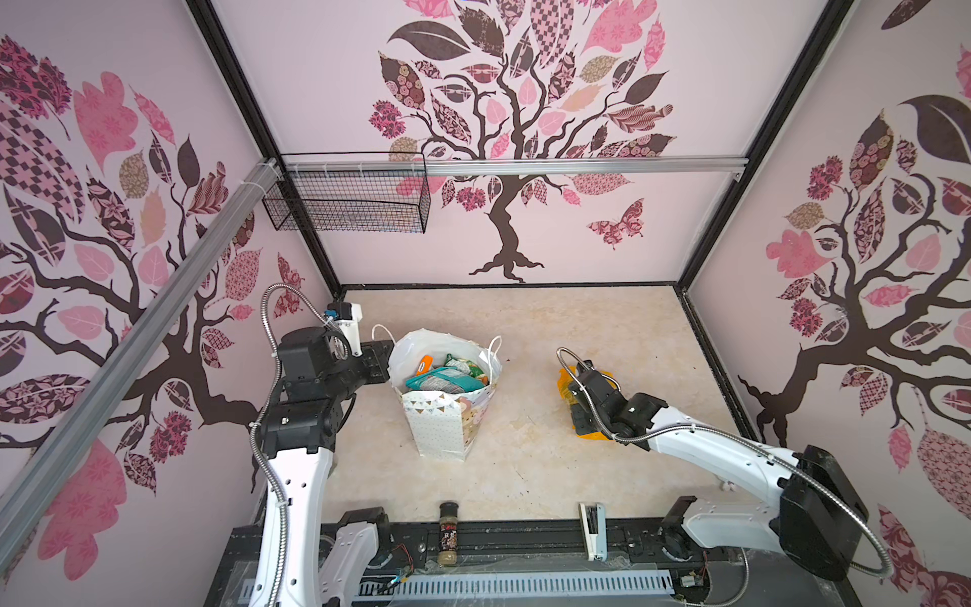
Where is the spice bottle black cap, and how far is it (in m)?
(448, 527), 0.749 m
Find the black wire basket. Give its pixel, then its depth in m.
(319, 201), 1.228 m
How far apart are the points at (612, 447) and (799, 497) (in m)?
0.489
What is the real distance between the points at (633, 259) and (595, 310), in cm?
22.3
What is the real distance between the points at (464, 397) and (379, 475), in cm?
33.2
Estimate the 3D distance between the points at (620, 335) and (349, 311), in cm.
79.9
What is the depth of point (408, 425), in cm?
76.6
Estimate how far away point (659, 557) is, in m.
0.736
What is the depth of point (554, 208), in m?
1.071
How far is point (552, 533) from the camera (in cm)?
78.1
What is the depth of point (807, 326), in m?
0.800
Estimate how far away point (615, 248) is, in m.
1.198
